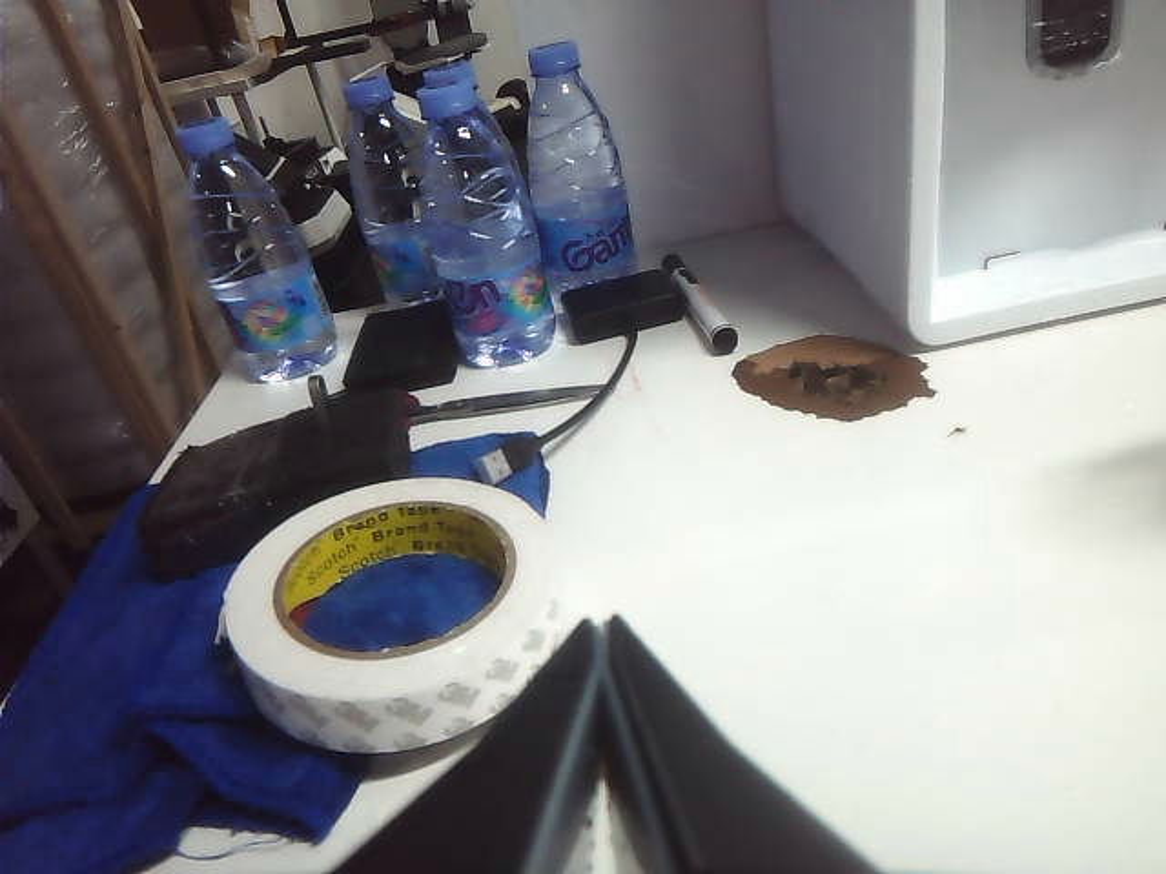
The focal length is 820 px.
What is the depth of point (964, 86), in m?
0.390
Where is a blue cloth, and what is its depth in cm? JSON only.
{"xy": [135, 738], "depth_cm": 30.0}
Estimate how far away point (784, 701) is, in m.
0.295
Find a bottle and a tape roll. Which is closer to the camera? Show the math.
Bottle: pixel (265, 286), depth: about 54.8 cm
Tape roll: pixel (398, 700), depth: about 26.7 cm
Depths: 26.7 < 54.8
Closer to the camera: tape roll
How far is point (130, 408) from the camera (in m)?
1.956
